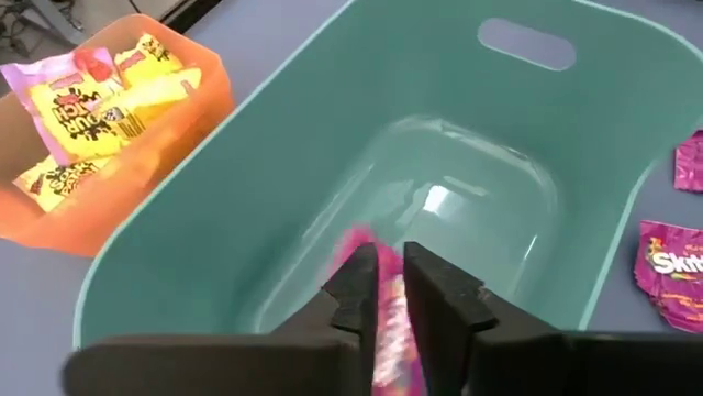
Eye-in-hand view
how far do my fingers have to go to hit the green bin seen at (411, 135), each way
(A) 0.04 m right, 0.00 m up and 0.21 m forward (B) 0.04 m left, 0.00 m up and 0.21 m forward
(A)

how far do my fingers have to go to hit the yellow packet seen at (145, 62), each way
(A) 0.18 m right, 0.06 m up and 0.21 m forward (B) 0.18 m right, 0.06 m down and 0.21 m forward (C) 0.18 m left, 0.06 m down and 0.21 m forward (D) 0.18 m left, 0.06 m up and 0.21 m forward
(D)

